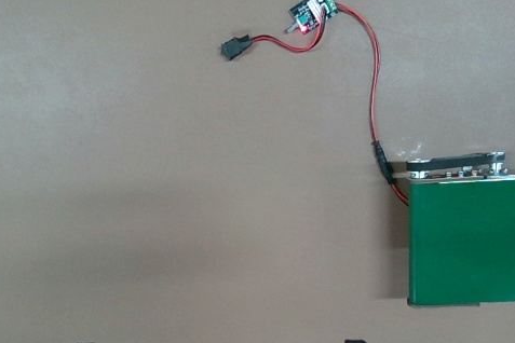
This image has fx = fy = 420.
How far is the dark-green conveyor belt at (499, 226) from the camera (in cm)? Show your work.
True size ≈ 14.9 cm
Endpoints: (498, 176), (502, 301)
Apparent size = √((502 - 498)² + (301 - 176)²) = 125 px
Distance = focal length × true size / apparent size = 420 × 14.9 / 125 = 50.1 cm
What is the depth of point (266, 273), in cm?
58.1
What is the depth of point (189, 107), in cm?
54.6
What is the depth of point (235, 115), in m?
0.54
